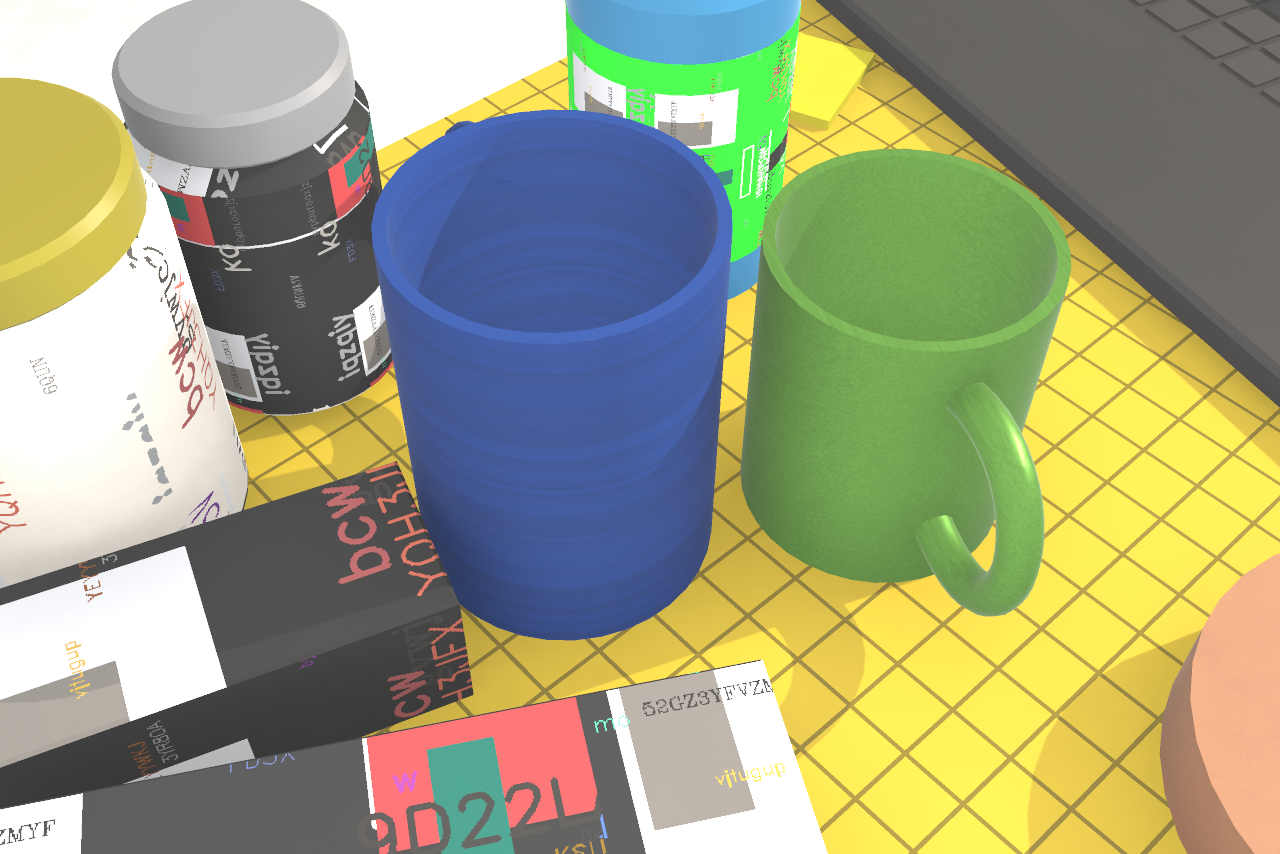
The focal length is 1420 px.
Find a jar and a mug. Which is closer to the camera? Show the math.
Jar: at (265, 192), depth ≈ 33.3 cm
Mug: at (565, 422), depth ≈ 28.8 cm
Comparison: 28.8 < 33.3
Answer: mug
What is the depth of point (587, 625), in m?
0.344
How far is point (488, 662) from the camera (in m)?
0.343
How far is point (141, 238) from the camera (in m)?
0.301
